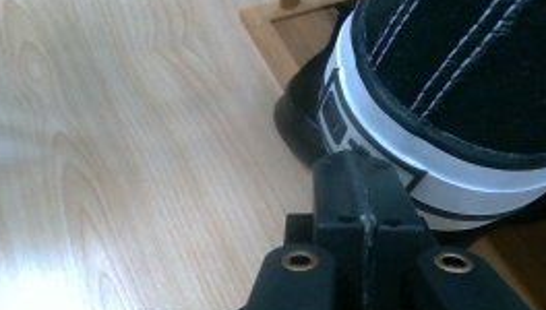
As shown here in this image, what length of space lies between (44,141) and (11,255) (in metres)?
0.087

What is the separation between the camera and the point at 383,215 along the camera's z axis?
83 mm

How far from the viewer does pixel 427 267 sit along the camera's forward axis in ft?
0.232

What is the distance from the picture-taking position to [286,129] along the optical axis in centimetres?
32.4

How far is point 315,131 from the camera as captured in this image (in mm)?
305

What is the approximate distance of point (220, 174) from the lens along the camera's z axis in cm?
34.1

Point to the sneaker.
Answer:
(530, 56)

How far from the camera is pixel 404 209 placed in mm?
85

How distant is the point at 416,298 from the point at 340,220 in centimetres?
2.0

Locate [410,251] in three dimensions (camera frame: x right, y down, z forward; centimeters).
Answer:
(2.5, 1.7, 7.9)

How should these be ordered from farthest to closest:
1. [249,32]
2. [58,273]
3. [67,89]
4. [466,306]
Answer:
[249,32], [67,89], [58,273], [466,306]

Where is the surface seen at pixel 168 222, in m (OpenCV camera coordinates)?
(-0.072, 0.047, 0.319)

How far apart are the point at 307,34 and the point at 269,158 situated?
132 millimetres

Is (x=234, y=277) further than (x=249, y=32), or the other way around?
(x=249, y=32)

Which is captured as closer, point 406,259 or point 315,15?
point 406,259

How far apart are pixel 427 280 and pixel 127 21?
15.70 inches

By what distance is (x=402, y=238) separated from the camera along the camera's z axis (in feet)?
0.258

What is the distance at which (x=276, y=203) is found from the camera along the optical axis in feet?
1.088
